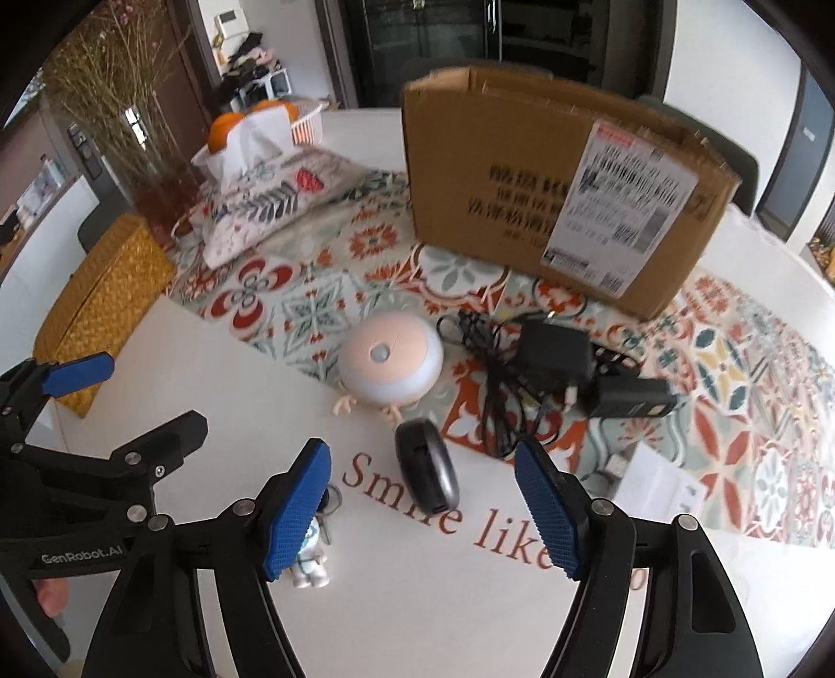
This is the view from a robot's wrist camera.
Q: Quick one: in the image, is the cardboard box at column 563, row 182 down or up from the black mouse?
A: Up.
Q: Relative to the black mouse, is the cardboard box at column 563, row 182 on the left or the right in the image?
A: Right.
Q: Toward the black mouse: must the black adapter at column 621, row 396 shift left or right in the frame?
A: Left.
